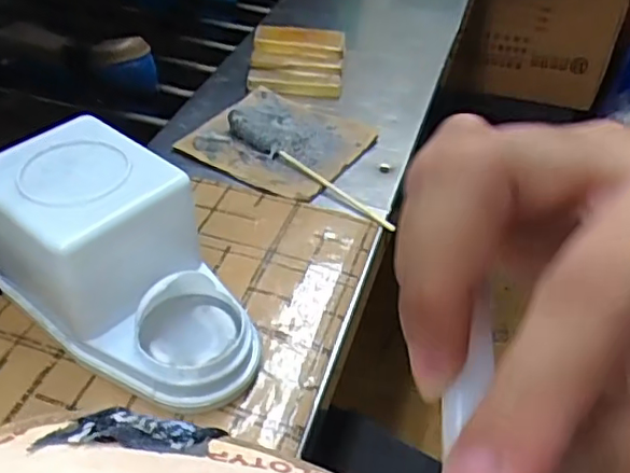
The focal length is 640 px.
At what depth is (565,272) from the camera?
0.396ft

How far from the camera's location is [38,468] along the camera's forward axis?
148 millimetres

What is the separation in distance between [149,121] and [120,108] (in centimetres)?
3.8

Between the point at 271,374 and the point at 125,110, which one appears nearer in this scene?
the point at 271,374

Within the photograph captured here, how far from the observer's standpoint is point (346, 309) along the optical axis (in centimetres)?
45.2

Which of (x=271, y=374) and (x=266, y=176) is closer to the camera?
(x=271, y=374)

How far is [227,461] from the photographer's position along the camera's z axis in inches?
6.59

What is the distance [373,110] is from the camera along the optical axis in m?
0.68

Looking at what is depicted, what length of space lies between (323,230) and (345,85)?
9.21 inches

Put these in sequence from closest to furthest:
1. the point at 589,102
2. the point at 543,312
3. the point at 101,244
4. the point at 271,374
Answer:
the point at 543,312 → the point at 101,244 → the point at 271,374 → the point at 589,102

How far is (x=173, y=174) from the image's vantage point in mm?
384

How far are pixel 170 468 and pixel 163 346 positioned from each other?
0.785 ft

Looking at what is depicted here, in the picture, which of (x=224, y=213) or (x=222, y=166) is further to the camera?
(x=222, y=166)

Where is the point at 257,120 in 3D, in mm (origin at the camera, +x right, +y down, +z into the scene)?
(-56, -115, 631)

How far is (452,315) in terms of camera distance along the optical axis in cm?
12.6

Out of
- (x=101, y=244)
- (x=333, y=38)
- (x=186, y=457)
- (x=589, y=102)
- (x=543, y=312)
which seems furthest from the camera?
(x=589, y=102)

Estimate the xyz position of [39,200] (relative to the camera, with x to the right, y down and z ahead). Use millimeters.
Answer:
(-157, -20, 360)

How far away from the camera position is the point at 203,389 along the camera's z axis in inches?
14.39

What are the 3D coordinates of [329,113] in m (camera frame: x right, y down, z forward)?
(0.014, -0.126, 0.658)

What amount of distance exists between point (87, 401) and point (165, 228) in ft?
0.38

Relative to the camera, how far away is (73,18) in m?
0.93

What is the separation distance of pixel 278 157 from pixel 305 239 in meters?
0.11

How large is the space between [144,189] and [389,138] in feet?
1.04
